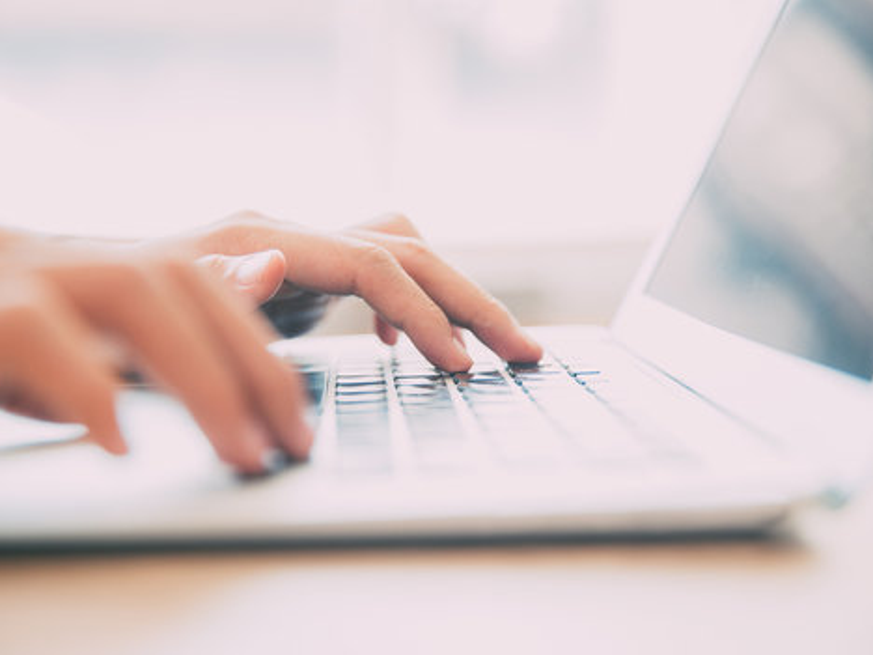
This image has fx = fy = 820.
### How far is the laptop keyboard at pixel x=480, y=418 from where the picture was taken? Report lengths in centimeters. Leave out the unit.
22.5

